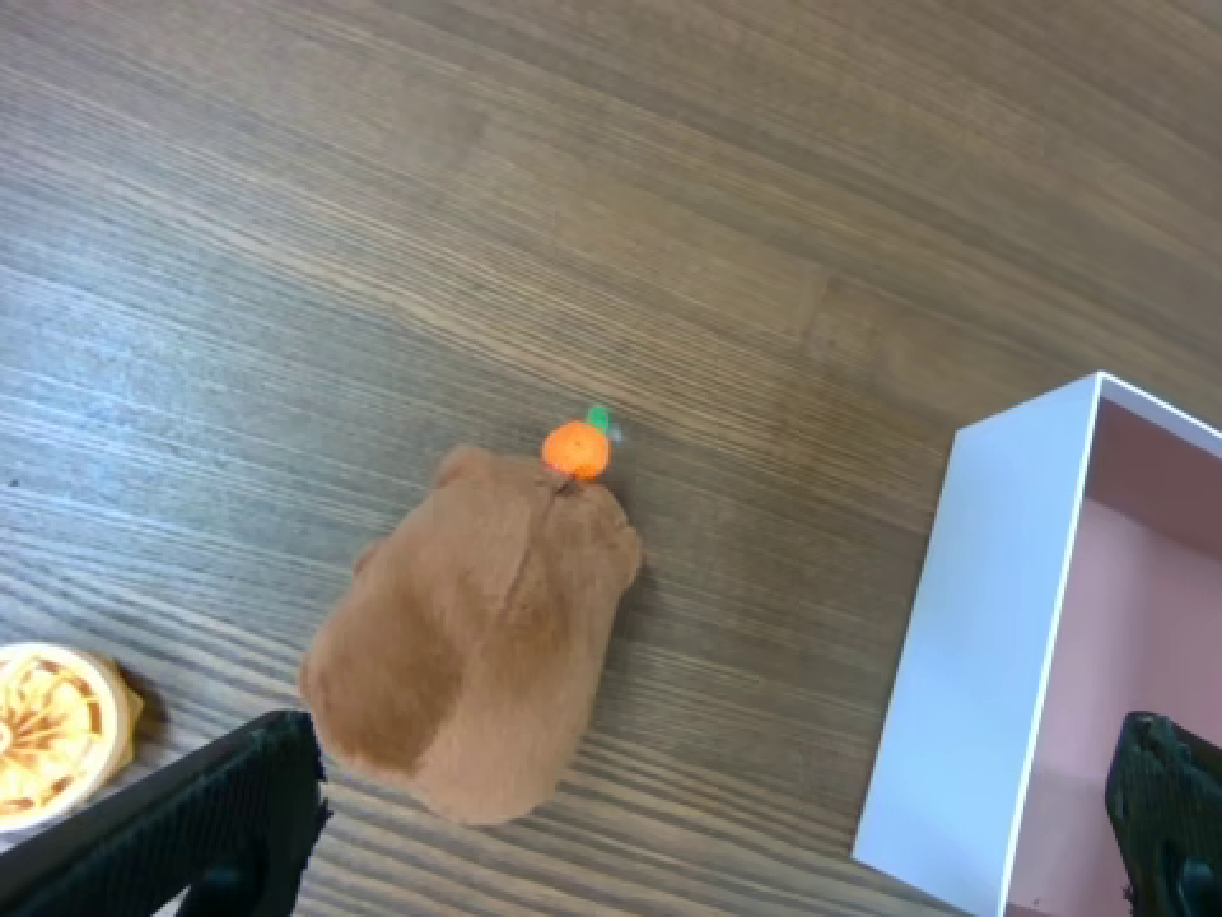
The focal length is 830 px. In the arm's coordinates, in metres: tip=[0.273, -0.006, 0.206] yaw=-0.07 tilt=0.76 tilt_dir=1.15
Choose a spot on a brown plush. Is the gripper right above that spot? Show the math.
Brown plush: pixel (449, 673)
Spot straight below the gripper: (551, 704)
Offset right in the image ≈ -0.028 m
Offset up in the image ≈ 0.008 m
Image right, in the arm's axes = (cos(yaw), sin(yaw)) = (cos(-0.07), sin(-0.07)) = (0.998, -0.070)
Image up, in the arm's axes = (-sin(yaw), cos(yaw)) = (0.070, 0.998)
Move = offset right · image right + offset up · image up = -0.028 · (0.998, -0.070) + 0.008 · (0.070, 0.998) = (-0.027, 0.010) m
New position = tip + move = (0.273, -0.006) + (-0.027, 0.010) = (0.246, 0.004) m
Length of the move = √((-0.027)² + 0.010²) = 0.029 m
Lined up (within 0.02 m)? 0.029 ≥ 0.02, so no
